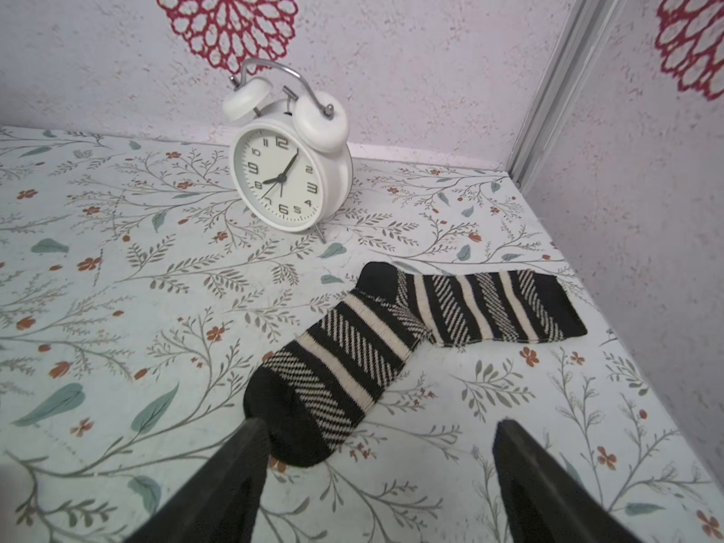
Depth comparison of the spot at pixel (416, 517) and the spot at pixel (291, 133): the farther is the spot at pixel (291, 133).
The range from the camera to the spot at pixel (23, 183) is 35.6cm.
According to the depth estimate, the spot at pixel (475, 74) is 43.9cm from the camera.
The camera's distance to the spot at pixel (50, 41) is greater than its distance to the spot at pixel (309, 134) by 16.8cm.
